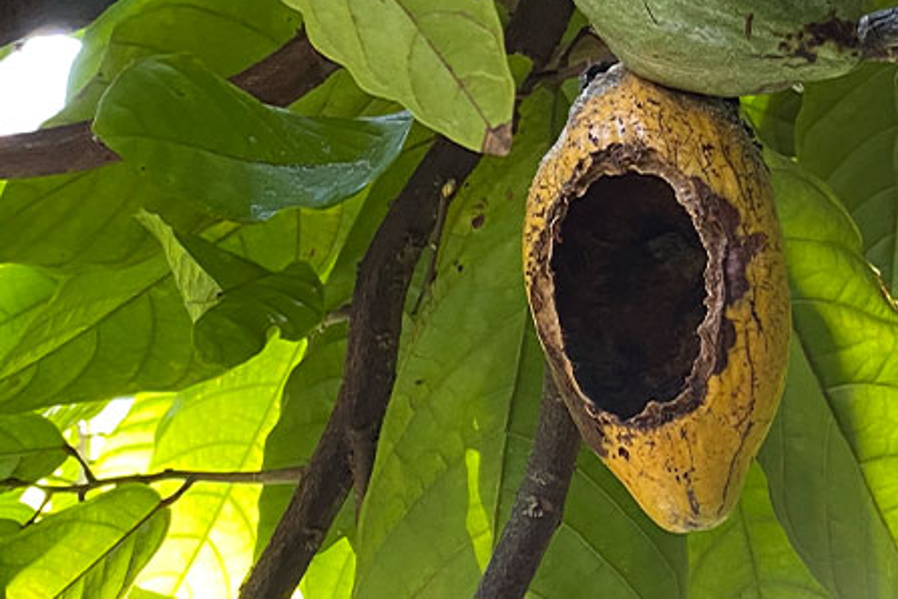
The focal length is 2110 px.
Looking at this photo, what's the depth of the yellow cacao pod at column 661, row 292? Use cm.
Maybe 77.5 cm.
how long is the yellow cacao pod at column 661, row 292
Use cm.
About 16.2 cm, I think.
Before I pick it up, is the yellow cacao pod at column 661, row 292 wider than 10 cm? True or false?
false
